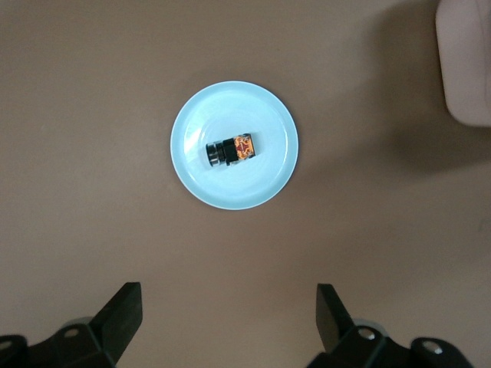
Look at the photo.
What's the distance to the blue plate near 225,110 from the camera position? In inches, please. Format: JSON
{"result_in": 17}

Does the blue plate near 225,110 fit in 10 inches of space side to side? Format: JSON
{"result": true}

